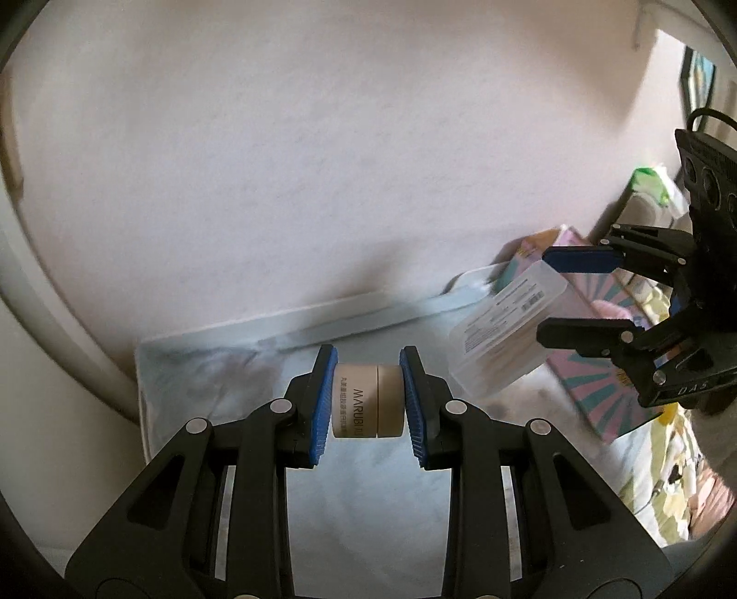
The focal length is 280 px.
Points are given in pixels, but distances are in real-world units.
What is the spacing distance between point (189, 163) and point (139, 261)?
9.3 cm

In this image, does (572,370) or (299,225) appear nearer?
(299,225)

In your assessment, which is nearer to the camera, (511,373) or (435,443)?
(435,443)

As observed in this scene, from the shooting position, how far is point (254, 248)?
0.672 ft

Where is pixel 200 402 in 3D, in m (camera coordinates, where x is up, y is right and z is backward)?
(-0.114, -0.183, -0.258)

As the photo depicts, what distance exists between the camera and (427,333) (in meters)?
0.36

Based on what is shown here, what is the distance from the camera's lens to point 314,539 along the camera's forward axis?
0.631ft

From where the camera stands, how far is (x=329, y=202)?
0.649 feet

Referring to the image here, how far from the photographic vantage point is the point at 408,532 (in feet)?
0.68

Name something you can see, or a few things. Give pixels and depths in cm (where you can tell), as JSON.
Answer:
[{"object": "small beige jar", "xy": [369, 400], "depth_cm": 10.1}, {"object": "textured wall", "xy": [323, 161], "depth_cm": 17.4}, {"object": "clear plastic box", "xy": [505, 324]}]

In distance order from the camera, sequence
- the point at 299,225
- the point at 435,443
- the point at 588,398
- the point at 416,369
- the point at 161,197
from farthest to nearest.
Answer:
the point at 588,398 > the point at 299,225 > the point at 161,197 > the point at 416,369 > the point at 435,443

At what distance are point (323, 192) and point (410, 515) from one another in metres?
0.30

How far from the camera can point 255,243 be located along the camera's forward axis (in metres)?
0.20

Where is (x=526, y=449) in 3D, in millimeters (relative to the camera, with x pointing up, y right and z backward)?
(-41, 44, -60)

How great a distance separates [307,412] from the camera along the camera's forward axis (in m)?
0.08

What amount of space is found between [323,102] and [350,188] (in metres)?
0.07

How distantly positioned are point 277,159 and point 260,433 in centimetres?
16.3

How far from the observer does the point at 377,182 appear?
199 mm
